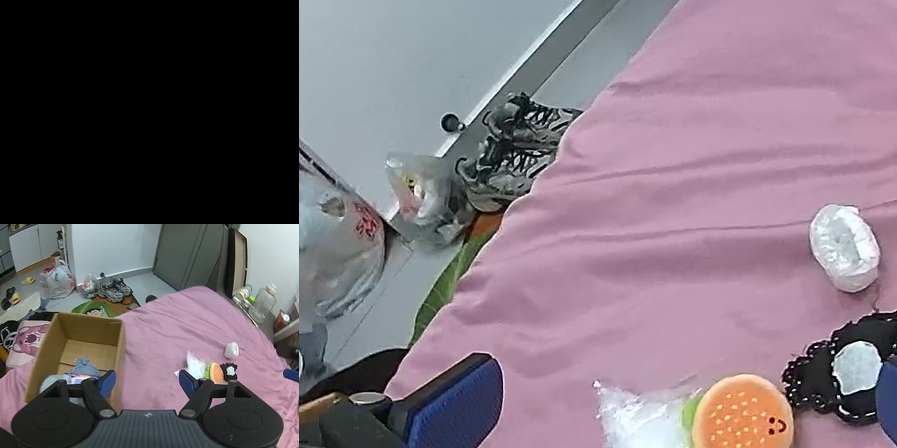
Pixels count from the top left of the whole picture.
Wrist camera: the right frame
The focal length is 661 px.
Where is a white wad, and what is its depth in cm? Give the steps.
Position in the image: (847, 247)
Edge pixels: (819, 209), (872, 286)
Apparent size = sqrt((872 - 819)^2 + (286 - 209)^2) = 93 px
Actual size: about 4.7 cm
Depth = focal length * actual size / apparent size = 661 * 4.7 / 93 = 33.4 cm
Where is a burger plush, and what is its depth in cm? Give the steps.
Position in the image: (746, 432)
Edge pixels: (691, 439), (794, 427)
Apparent size = sqrt((794 - 691)^2 + (439 - 427)^2) = 104 px
Actual size: about 4.9 cm
Depth = focal length * actual size / apparent size = 661 * 4.9 / 104 = 31.1 cm
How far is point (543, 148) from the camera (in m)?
1.228
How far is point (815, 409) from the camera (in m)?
0.313
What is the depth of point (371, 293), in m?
1.331
